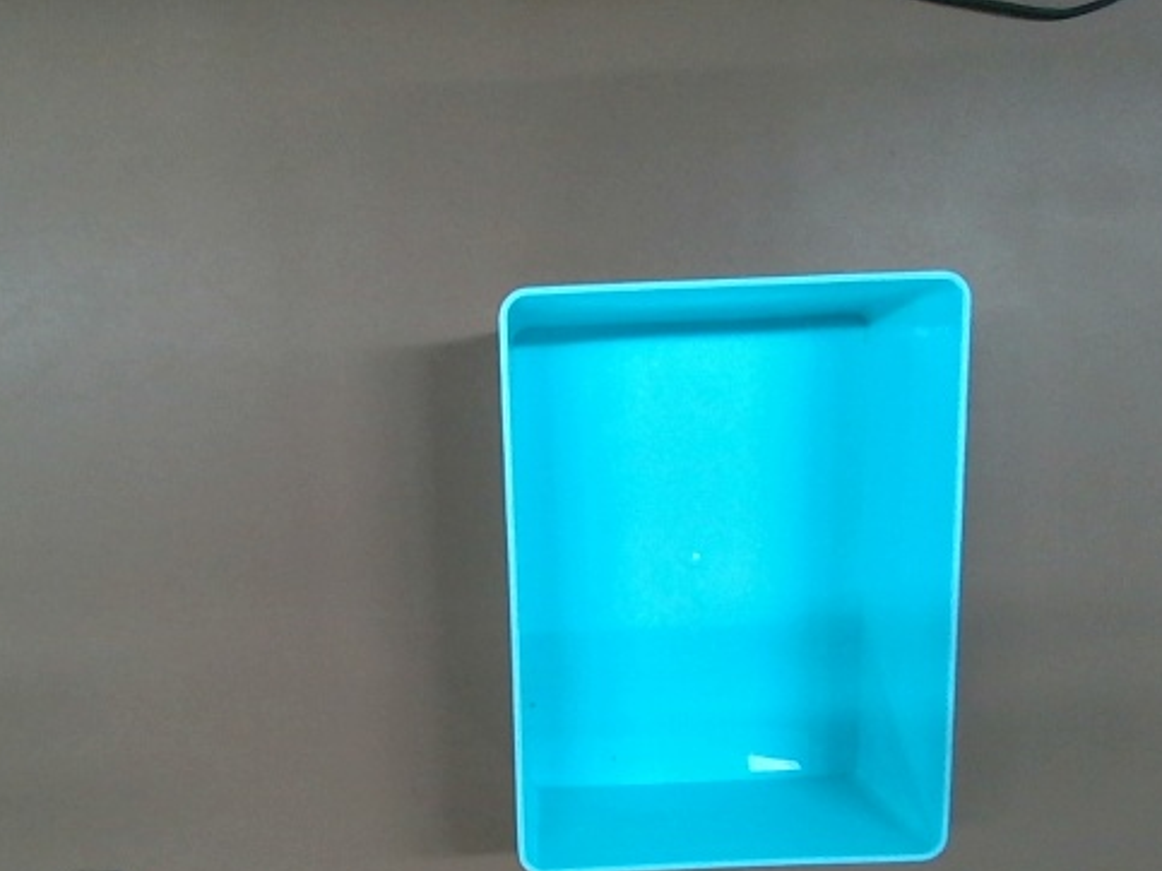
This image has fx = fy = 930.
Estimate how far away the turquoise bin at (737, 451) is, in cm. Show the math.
Physical size ≈ 25.2 cm
Opposite edges: (511, 582), (958, 565)
Size in the image = √((958 - 511)² + (582 - 565)²) = 447 px
Distance from the camera = focal length · physical size / size in the image = 930 · 25.2 / 447 = 52.4 cm
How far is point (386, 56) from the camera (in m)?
0.546
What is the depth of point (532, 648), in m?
0.594
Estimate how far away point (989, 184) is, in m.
0.551
